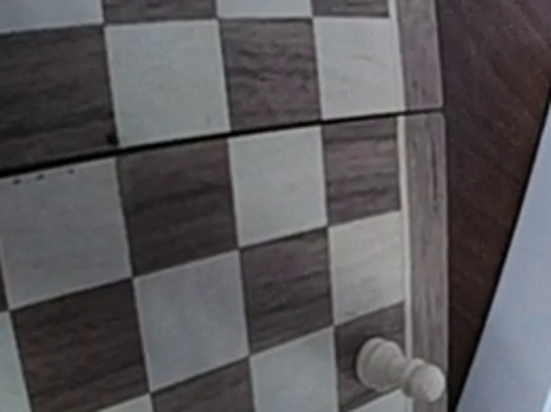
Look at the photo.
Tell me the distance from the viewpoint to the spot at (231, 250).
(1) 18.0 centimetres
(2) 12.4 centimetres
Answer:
1
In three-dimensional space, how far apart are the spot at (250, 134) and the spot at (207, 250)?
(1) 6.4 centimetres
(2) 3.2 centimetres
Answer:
2
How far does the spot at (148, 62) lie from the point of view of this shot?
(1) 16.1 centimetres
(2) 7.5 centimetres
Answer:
1
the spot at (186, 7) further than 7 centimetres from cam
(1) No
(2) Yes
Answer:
2
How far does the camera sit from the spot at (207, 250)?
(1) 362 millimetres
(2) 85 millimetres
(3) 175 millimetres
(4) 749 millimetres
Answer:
3
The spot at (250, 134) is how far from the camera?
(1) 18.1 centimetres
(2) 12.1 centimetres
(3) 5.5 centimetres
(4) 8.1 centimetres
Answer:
1
